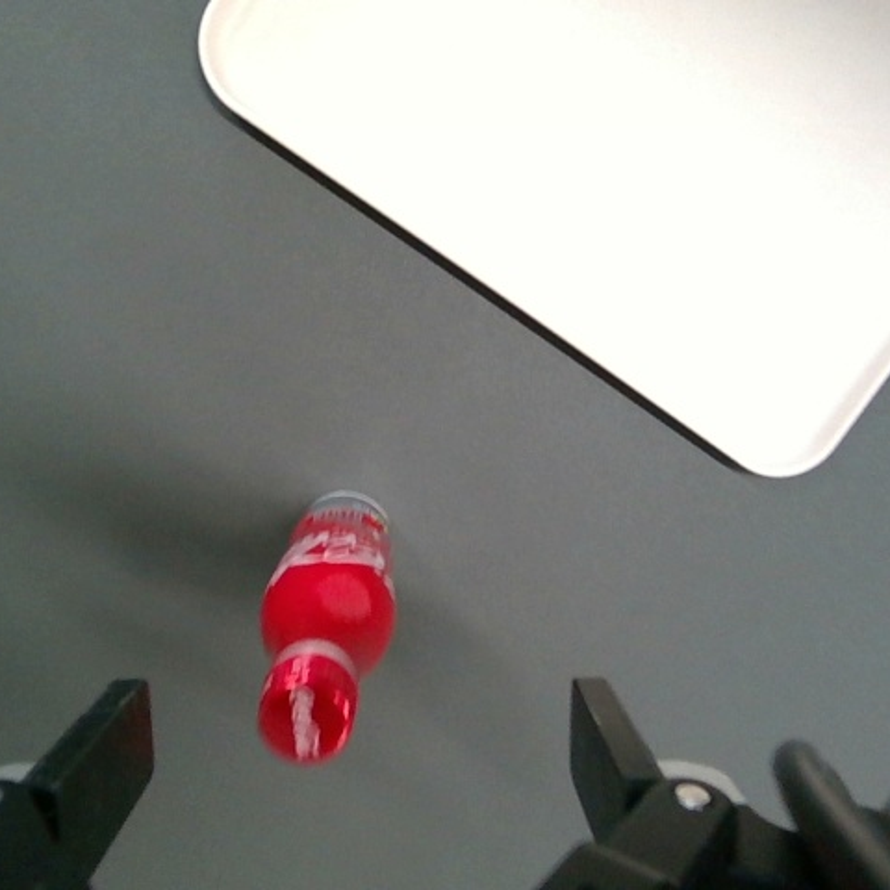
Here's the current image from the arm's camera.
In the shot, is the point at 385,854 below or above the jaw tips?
In the shot, the point at 385,854 is below the jaw tips.
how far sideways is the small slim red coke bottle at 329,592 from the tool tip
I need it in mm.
For the small slim red coke bottle at 329,592: 14 mm to the left.
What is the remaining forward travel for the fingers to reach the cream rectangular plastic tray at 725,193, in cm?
20.9 cm more.
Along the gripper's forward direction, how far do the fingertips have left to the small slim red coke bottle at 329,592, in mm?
Around 84 mm to go.
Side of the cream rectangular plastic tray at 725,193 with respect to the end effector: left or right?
My answer: right.
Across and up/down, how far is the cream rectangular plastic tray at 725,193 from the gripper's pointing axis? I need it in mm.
The sideways and vertical offset from the gripper's axis to the cream rectangular plastic tray at 725,193 is 167 mm to the right and 150 mm up.
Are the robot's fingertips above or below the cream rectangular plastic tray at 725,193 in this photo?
In the photo, the robot's fingertips are below the cream rectangular plastic tray at 725,193.
